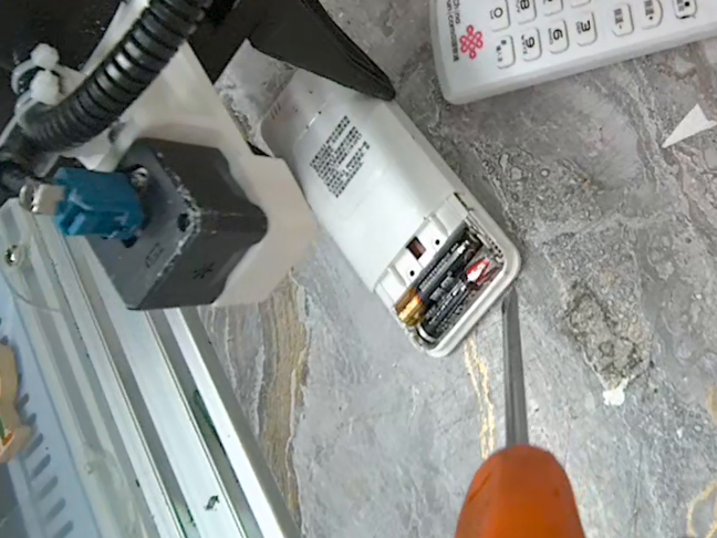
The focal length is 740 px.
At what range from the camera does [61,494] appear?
0.41 meters

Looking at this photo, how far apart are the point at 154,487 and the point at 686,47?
0.977 feet

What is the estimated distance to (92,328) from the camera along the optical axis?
1.359ft

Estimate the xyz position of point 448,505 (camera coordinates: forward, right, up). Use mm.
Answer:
(296, 37, -83)

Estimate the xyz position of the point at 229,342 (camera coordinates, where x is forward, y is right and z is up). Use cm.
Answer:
(36.3, -5.3, -2.8)

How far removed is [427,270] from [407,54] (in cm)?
9.2

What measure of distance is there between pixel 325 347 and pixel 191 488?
0.09 metres

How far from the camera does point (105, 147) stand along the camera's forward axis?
20.0 centimetres

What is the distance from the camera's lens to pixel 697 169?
0.793 ft

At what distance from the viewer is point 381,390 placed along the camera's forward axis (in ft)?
1.03

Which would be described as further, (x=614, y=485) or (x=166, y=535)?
(x=166, y=535)

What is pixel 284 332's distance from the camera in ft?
1.13

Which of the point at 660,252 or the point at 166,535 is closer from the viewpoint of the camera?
the point at 660,252

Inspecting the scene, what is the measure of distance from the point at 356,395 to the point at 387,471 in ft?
0.10

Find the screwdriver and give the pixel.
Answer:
(515, 496)

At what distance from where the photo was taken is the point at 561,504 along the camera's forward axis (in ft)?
0.34

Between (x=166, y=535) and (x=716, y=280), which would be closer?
(x=716, y=280)

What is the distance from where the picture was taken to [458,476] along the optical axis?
293mm
